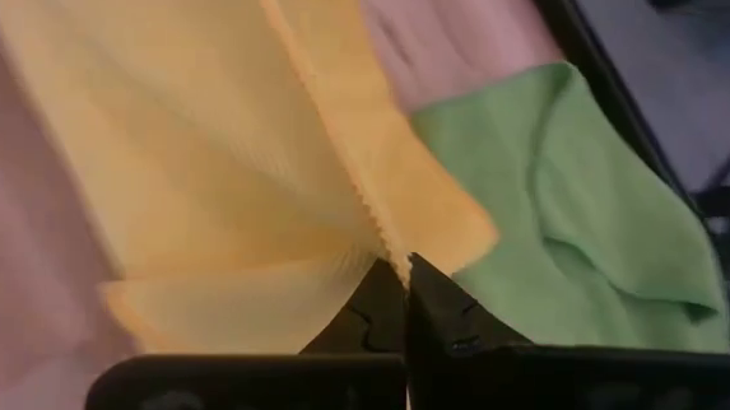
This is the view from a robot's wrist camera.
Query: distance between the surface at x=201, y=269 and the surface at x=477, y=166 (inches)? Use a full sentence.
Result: The straight-line distance between the surface at x=201, y=269 and the surface at x=477, y=166 is 6.3 inches.
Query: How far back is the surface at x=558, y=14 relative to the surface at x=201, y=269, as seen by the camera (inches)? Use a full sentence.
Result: From the viewpoint, the surface at x=558, y=14 is farther than the surface at x=201, y=269 by approximately 5.7 inches.
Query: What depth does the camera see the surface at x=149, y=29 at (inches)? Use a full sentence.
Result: Seen from the camera, the surface at x=149, y=29 lies at a depth of 7.1 inches.
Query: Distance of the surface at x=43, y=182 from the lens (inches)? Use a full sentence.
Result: From the viewpoint of this photo, the surface at x=43, y=182 is 6.3 inches away.
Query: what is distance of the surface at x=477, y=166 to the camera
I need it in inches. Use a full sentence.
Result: The surface at x=477, y=166 lies at roughly 9.6 inches from the camera.
